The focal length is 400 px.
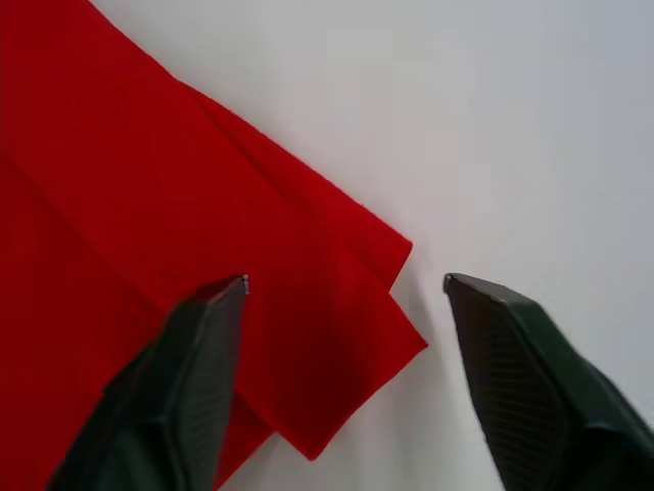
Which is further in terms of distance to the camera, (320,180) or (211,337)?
(320,180)

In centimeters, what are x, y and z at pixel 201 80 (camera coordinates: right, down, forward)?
(-4.1, -5.3, 13.1)

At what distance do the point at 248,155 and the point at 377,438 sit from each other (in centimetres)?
8.6

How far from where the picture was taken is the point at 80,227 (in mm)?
109

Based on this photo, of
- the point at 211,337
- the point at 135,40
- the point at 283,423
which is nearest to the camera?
the point at 211,337

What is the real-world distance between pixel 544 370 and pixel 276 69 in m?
0.12

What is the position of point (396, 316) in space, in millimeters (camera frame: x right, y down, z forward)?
(19, 20, 107)

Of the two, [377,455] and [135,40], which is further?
[135,40]

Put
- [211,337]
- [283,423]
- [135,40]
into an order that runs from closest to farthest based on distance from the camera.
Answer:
[211,337] < [283,423] < [135,40]

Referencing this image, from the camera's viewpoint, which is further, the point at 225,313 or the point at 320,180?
the point at 320,180

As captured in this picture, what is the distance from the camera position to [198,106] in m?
0.12

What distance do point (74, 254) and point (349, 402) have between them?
0.08 metres

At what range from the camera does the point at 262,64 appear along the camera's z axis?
132mm

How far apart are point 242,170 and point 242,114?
0.068ft

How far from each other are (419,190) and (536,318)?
59 mm

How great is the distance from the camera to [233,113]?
124mm

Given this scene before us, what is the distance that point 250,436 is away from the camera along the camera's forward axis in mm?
95

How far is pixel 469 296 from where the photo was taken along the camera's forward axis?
3.42 inches

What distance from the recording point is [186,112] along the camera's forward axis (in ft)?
0.40

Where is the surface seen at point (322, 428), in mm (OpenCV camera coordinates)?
(-1, 45, 97)

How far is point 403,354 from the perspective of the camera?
103 mm

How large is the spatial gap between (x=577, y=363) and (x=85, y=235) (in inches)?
4.61

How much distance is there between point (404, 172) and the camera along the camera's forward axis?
0.399 feet
